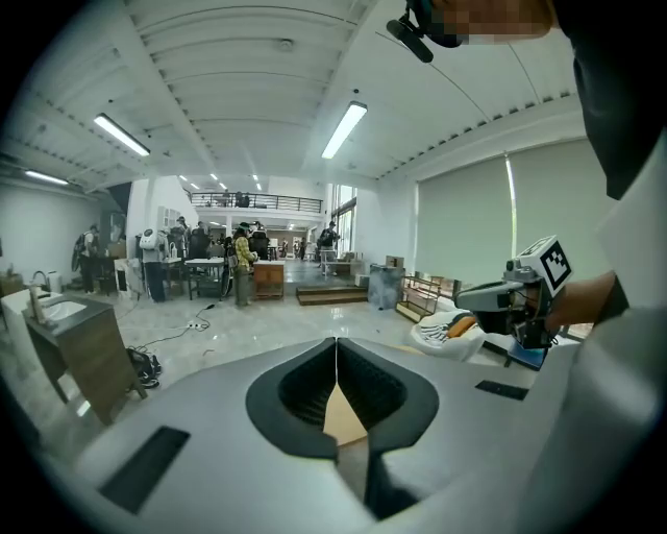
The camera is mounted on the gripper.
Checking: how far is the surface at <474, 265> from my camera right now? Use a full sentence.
Seen from the camera, the surface at <474, 265> lies at a depth of 184.5 centimetres.
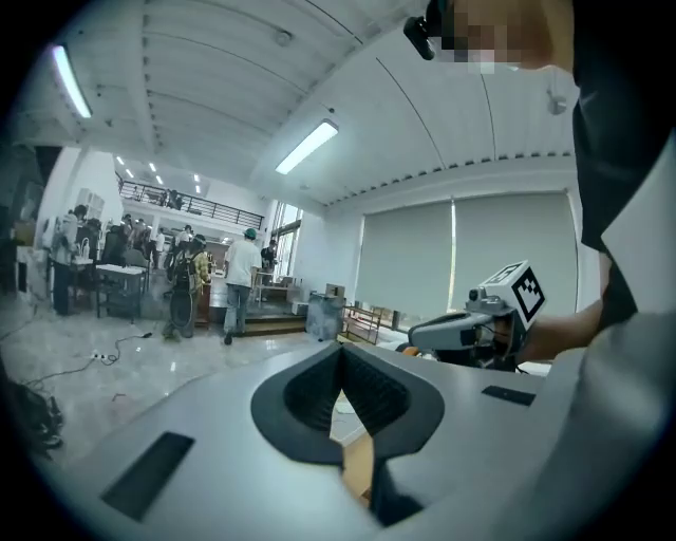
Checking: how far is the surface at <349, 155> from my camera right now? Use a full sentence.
Seen from the camera, the surface at <349, 155> lies at a depth of 205.5 centimetres.
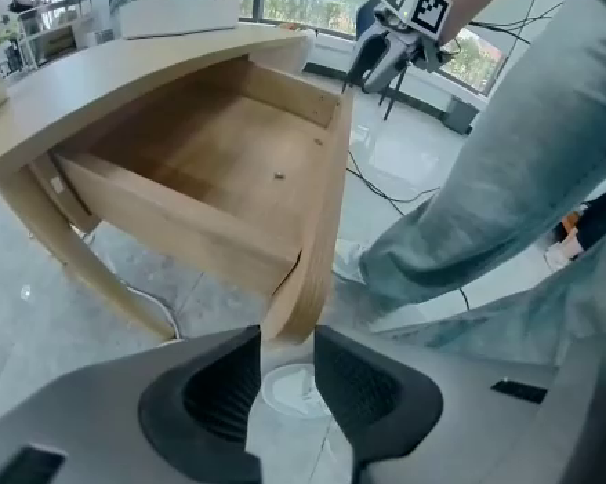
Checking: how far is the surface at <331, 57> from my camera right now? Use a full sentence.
Seen from the camera, the surface at <331, 57> lies at a depth of 157.5 centimetres.
